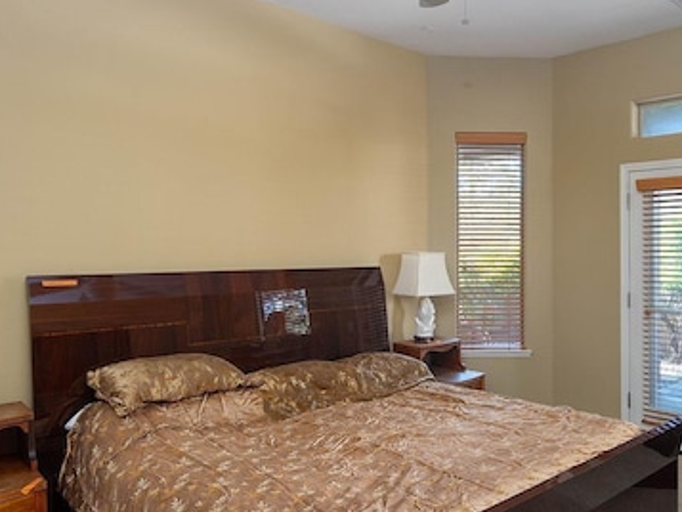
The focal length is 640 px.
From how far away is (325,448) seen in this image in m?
2.69

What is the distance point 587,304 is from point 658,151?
49.7 inches

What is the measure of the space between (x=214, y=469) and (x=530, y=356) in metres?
3.19

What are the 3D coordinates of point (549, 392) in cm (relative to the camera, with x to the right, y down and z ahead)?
(171, 112, 498)

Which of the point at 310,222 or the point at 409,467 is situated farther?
the point at 310,222

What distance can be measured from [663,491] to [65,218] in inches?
125

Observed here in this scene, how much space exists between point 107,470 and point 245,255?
166cm

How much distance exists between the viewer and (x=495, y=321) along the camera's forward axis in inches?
197

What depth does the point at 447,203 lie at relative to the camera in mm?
5009

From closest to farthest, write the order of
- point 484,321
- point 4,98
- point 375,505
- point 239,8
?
1. point 375,505
2. point 4,98
3. point 239,8
4. point 484,321

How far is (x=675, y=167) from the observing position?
4.22 metres

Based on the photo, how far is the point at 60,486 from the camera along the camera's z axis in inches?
125

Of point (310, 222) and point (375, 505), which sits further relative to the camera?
point (310, 222)

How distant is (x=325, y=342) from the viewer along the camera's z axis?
4.17m

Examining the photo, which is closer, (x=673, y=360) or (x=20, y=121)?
(x=20, y=121)

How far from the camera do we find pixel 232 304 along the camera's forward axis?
3.84 meters

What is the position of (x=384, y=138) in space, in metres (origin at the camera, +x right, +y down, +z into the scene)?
(0.35, -0.86, 4.80)

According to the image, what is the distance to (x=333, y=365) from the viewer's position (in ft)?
12.3

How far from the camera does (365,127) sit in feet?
15.4

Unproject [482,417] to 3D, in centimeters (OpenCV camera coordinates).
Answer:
(69, 79, 302)

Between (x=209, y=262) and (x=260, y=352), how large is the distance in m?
0.61

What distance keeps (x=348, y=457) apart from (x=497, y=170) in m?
3.16

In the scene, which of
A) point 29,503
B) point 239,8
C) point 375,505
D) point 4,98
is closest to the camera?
point 375,505
